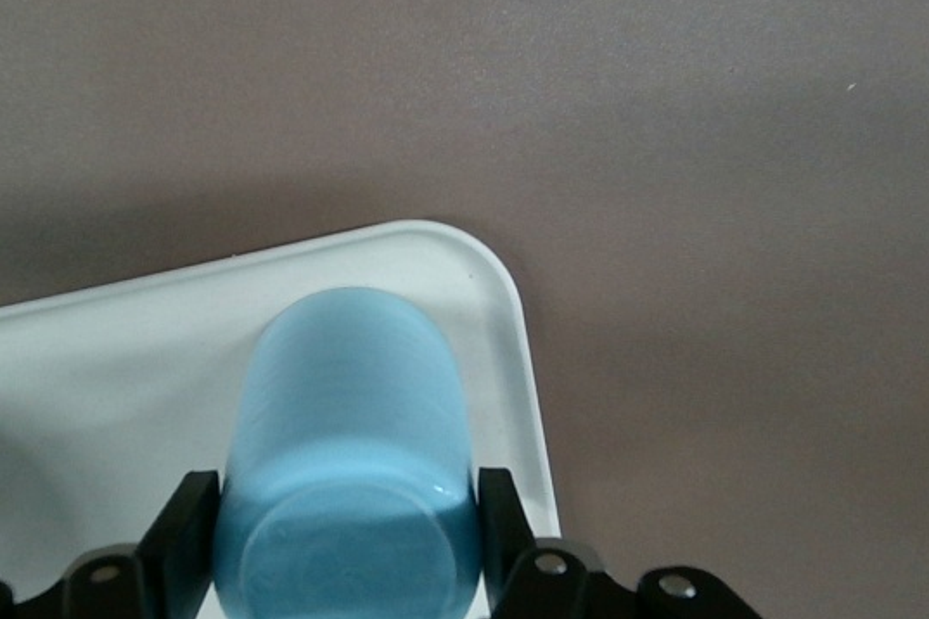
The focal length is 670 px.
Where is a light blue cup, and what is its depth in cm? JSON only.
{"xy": [348, 550], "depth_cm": 12.8}
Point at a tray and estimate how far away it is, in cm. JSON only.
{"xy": [42, 424], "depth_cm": 21.1}
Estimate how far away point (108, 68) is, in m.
0.196
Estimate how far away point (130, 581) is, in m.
0.110
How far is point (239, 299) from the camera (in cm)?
20.9
